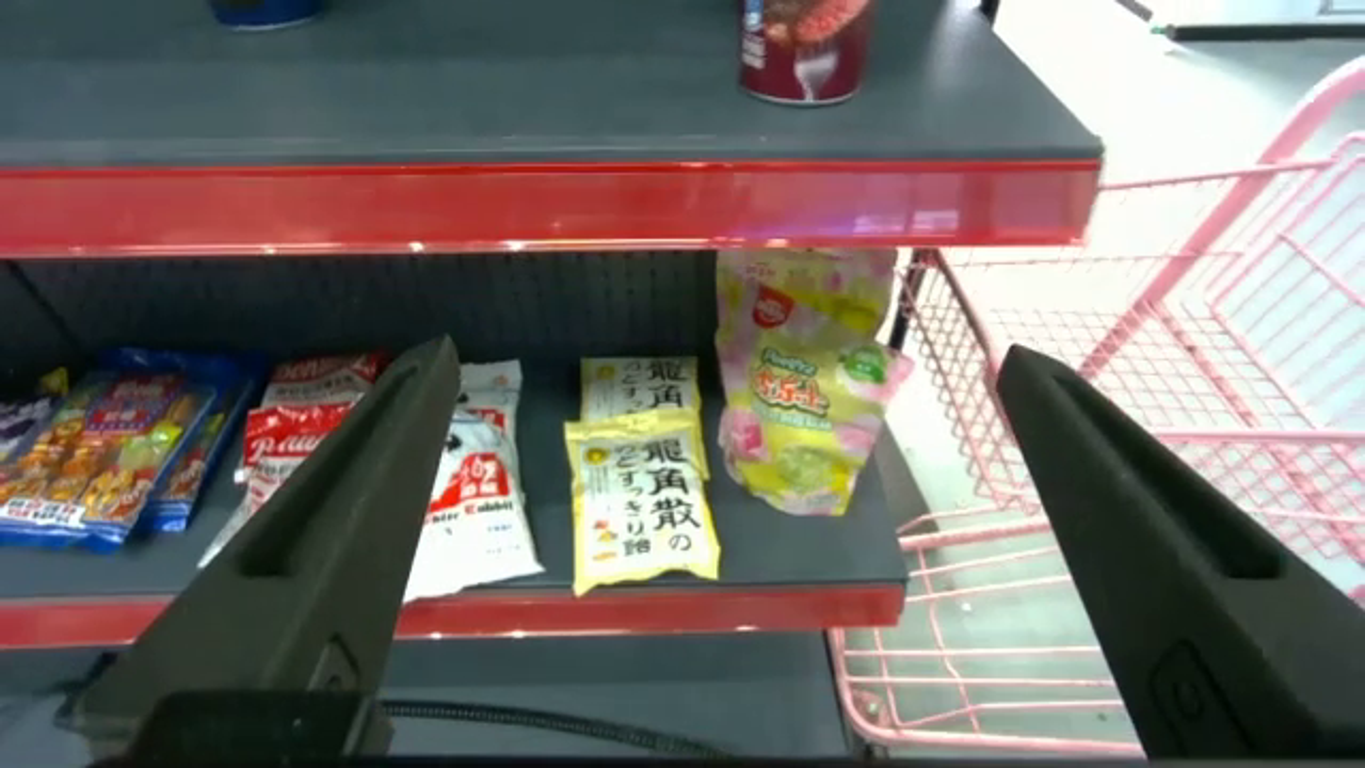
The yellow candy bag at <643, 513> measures 0.116 m across.
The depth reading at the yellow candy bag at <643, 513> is 0.618 m.
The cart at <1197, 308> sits 0.771 m from the camera.
